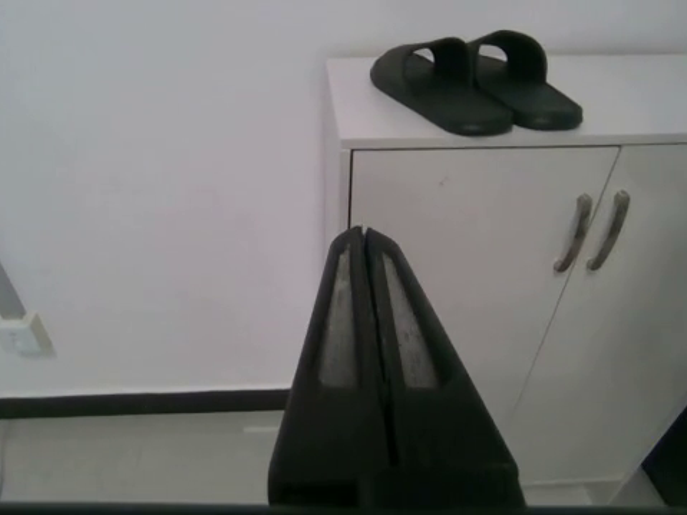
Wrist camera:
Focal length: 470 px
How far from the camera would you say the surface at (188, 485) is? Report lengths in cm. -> About 77.7 cm
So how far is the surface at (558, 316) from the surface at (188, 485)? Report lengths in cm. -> About 65.3 cm
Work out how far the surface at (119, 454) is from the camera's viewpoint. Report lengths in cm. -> About 80.3 cm
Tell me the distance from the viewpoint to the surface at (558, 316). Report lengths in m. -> About 0.491 m
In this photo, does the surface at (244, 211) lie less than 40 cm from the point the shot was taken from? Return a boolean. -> False
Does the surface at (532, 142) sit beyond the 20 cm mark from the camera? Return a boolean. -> True
